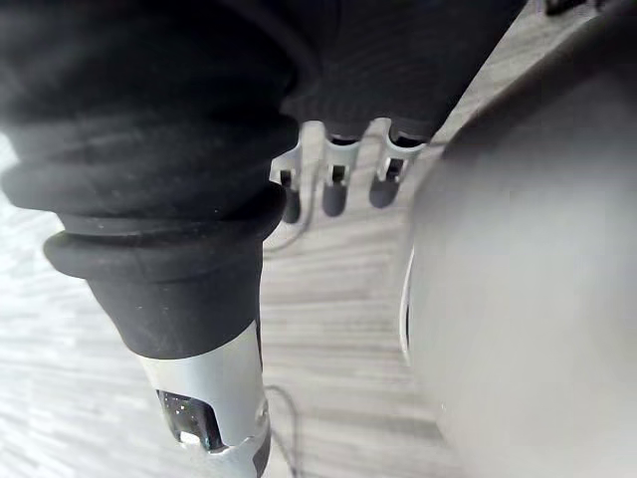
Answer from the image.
<question>As seen in the photo, which lies farther from the camera: the surface at x=95, y=427 or the surface at x=542, y=456?</question>
<answer>The surface at x=95, y=427.</answer>
<question>As seen in the photo, which lies farther from the camera: the surface at x=464, y=232 or the surface at x=429, y=130?</question>
<answer>The surface at x=464, y=232.</answer>
<question>As seen in the photo, which lies farther from the camera: the surface at x=547, y=292 or the surface at x=85, y=428?</question>
<answer>The surface at x=85, y=428.</answer>
<question>i need the depth for the surface at x=548, y=424
In cm, please.</question>
<answer>Around 11.7 cm.</answer>
